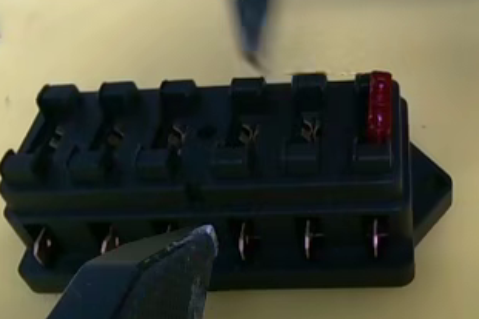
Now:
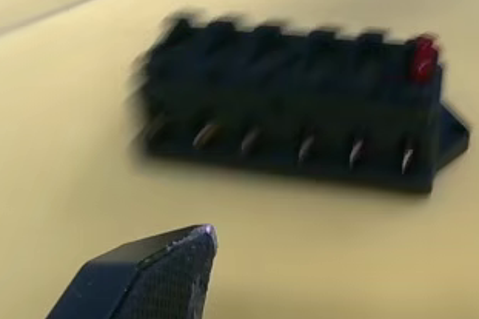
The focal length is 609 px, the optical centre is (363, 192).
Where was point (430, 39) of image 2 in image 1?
[384, 77]
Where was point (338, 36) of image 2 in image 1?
[264, 89]
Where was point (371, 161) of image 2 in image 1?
[332, 243]
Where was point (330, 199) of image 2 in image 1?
[286, 302]
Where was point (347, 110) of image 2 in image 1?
[289, 191]
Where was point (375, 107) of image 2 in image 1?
[325, 183]
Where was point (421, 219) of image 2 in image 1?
[406, 313]
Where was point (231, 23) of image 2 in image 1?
[124, 89]
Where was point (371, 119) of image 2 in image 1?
[323, 198]
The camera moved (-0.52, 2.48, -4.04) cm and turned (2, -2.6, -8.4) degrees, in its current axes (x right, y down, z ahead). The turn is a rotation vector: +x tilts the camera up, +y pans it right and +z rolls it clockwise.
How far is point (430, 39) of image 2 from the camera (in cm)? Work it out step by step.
In image 1: (384, 77)
Lens distortion: small
With the camera's turn undone = (384, 77) rotated by (-2, 2.6, 8.4) degrees = (426, 105)
Parallax in y = 105 − 39 = 66 px
Pixels from centre = 105 − 192 = -87 px
Depth = (focal length × move down − pixels from centre × move ahead) ÷ parallax = (609 × 2.48 − (-87) × (-4.04)) ÷ 66 = (1510.32 − 351.48) ÷ 66 = 1158.84 ÷ 66 = 17.6 cm
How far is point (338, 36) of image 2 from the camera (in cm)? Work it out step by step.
In image 1: (264, 89)
Lens distortion: small
With the camera's turn undone = (264, 89) rotated by (-2, 2.6, 8.4) degrees = (307, 100)
Parallax in y = 100 − 36 = 64 px
Pixels from centre = 100 − 192 = -92 px
Depth = (focal length × move down − pixels from centre × move ahead) ÷ parallax = (609 × 2.48 − (-92) × (-4.04)) ÷ 64 = (1510.32 − 371.68) ÷ 64 = 1138.64 ÷ 64 = 17.8 cm
